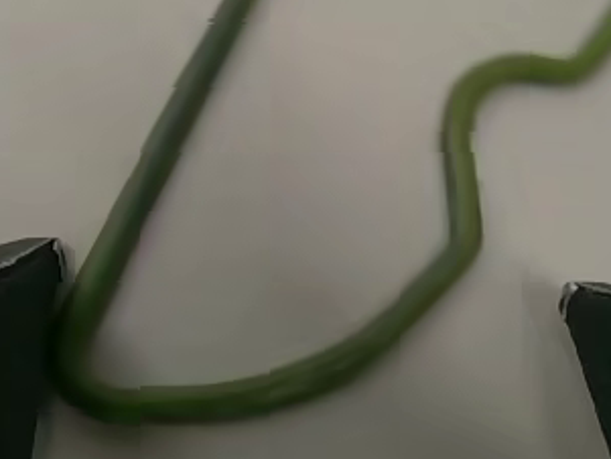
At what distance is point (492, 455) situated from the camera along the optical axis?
100 mm

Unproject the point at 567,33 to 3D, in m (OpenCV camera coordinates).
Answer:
(0.040, -0.030, 0.125)

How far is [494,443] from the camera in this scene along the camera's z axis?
0.330ft

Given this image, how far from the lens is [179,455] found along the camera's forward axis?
93mm

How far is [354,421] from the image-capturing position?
0.322 feet

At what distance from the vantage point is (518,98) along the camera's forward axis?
0.390 ft

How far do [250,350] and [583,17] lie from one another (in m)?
0.074

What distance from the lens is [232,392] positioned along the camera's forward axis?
0.316ft

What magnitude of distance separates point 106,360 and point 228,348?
0.58 inches

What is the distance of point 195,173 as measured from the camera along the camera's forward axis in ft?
0.345

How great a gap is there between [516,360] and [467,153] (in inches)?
1.14

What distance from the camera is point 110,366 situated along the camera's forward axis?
3.74 inches

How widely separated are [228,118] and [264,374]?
0.114ft

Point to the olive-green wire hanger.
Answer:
(291,374)

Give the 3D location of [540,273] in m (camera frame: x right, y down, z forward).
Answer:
(0.031, 0.006, 0.109)
